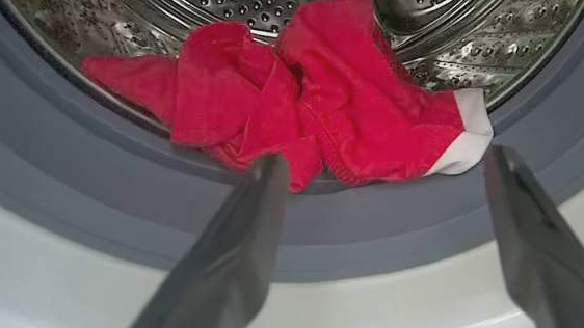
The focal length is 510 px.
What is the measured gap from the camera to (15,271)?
0.260m

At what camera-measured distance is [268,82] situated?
285mm

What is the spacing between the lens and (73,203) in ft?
0.784

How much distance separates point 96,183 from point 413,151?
0.487ft

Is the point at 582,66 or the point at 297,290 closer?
the point at 582,66

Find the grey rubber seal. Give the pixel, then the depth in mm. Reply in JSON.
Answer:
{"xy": [362, 231], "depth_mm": 259}

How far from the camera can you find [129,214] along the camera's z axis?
24.8 cm

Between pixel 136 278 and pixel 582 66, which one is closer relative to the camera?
pixel 582 66

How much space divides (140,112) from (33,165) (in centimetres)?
6.8

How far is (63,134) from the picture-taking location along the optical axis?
0.828 ft

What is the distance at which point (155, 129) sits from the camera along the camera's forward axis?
28.7 centimetres

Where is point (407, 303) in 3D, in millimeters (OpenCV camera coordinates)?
(63, 76, 287)

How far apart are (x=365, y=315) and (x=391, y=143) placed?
0.312 feet

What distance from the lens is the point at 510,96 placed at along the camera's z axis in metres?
0.261

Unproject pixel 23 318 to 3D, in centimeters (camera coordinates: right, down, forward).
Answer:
(-12.2, 7.0, 27.9)

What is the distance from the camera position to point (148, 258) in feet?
0.850

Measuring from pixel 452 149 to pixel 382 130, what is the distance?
3.8 centimetres
